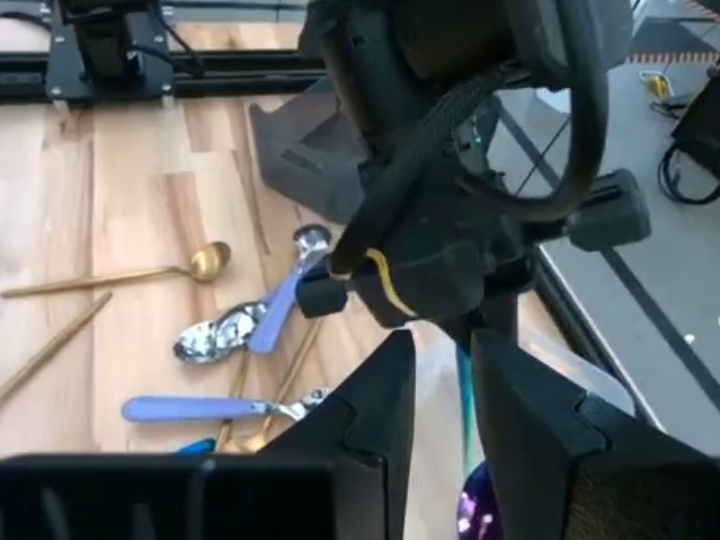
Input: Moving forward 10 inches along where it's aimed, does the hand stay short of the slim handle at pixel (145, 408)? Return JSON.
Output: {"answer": false}
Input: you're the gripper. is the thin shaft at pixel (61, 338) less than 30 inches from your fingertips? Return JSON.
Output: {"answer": true}
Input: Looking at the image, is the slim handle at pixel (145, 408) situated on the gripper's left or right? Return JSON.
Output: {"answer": "left"}
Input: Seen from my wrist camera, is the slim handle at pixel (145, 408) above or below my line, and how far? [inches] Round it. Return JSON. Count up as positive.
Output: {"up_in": -6}
